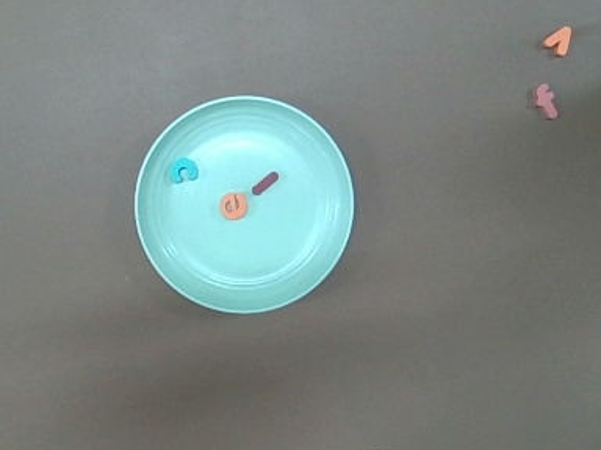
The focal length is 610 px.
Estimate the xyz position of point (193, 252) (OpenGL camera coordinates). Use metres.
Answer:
(-0.101, -0.026, -0.563)

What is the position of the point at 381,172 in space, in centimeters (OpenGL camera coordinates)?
(7.4, 4.9, -58.6)

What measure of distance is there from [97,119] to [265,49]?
6.53 inches

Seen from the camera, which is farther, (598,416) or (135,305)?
(598,416)

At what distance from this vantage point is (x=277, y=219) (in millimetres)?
571

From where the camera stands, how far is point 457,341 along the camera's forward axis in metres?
0.62

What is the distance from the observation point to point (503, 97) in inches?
23.36

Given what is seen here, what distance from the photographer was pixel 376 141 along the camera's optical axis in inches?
22.88

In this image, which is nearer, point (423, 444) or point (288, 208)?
point (288, 208)

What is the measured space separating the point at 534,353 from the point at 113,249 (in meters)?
0.43

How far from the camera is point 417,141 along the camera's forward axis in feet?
1.93

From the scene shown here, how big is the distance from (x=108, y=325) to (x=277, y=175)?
0.710ft

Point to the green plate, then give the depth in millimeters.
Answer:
(302, 249), 575 millimeters

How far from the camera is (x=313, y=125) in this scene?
1.783 ft

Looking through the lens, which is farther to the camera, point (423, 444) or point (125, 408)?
point (423, 444)

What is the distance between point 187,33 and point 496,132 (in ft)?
0.99

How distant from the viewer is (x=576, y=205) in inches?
24.29

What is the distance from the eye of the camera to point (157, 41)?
540 millimetres
